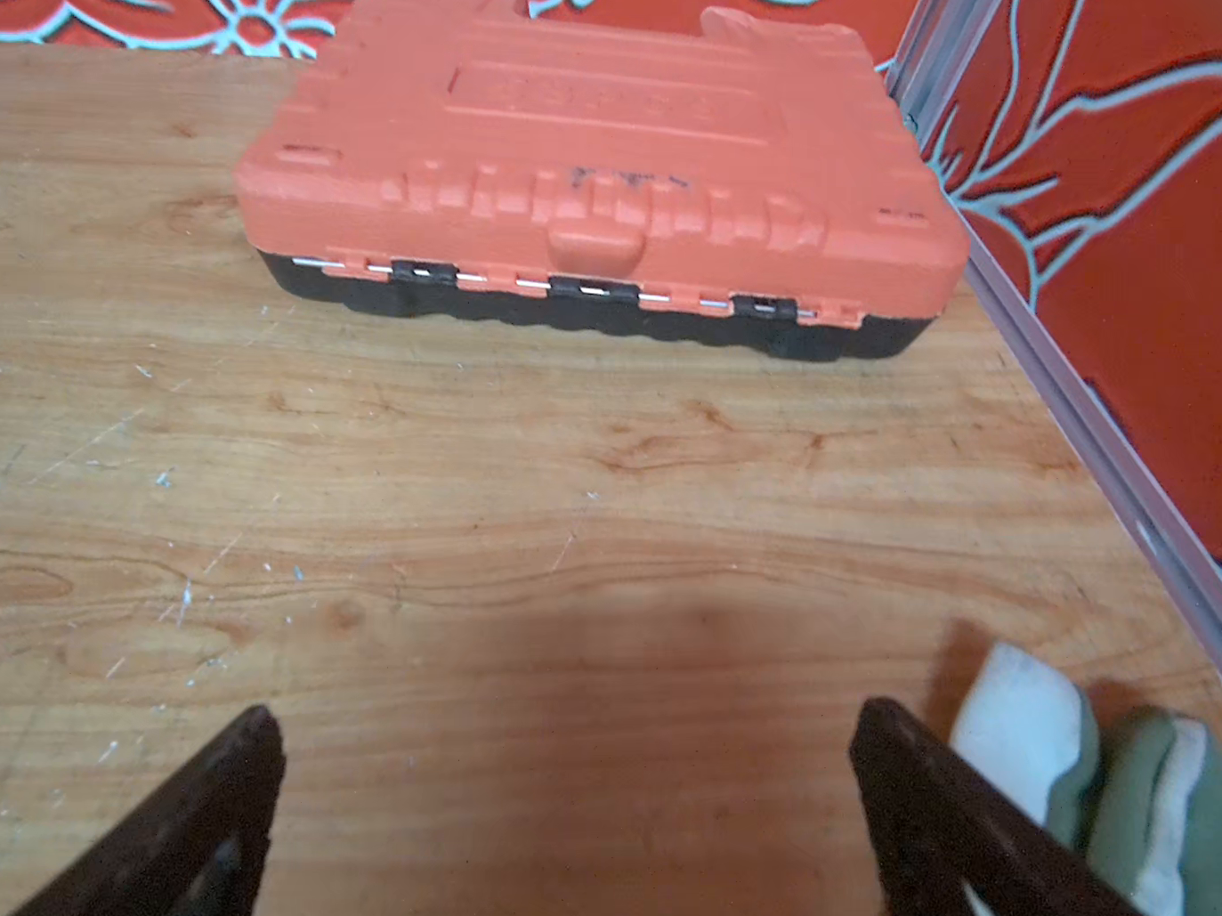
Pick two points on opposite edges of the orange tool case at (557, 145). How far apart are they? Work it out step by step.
Actual size: about 25.7 cm
Edges: (275, 116), (938, 186)
Size in the image = sqrt((938 - 275)^2 + (186 - 116)^2) = 667 px
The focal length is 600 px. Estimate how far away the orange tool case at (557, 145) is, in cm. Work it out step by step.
Distance = focal length * actual size / size in the image = 600 * 25.7 / 667 = 23.1 cm
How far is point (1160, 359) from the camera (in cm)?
26.9
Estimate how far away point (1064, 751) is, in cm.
15.1
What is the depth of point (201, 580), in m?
0.178
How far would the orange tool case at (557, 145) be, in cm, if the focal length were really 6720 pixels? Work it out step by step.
Distance = focal length * actual size / size in the image = 6720 * 25.7 / 667 = 258.9 cm
